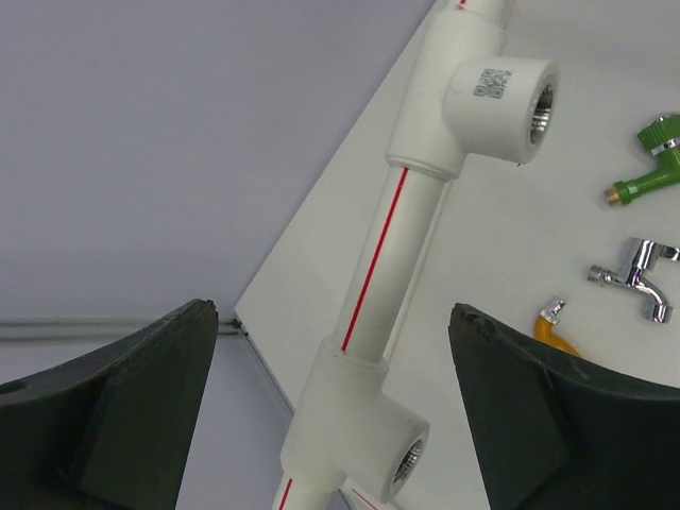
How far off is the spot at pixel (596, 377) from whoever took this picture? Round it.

8 centimeters from the camera.

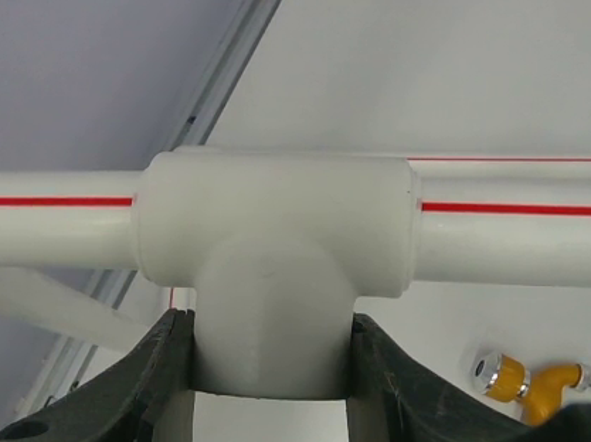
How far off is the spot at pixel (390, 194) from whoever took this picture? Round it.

11 centimeters from the camera.

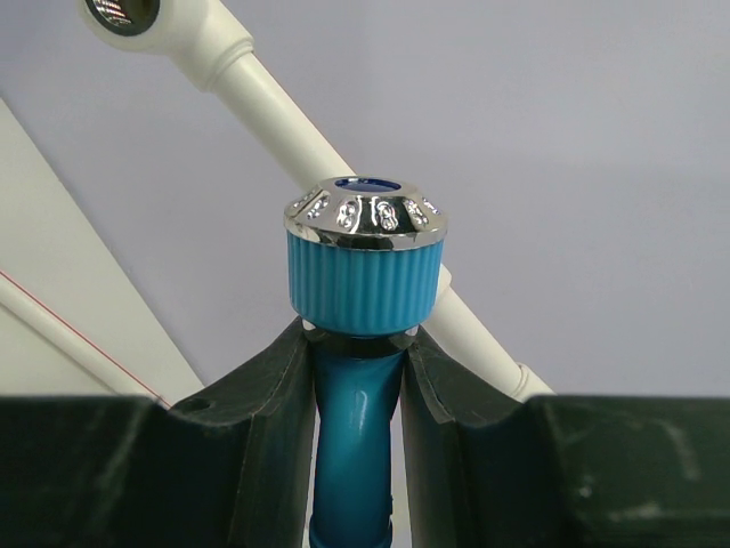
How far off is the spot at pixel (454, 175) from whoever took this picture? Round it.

51 centimeters from the camera.

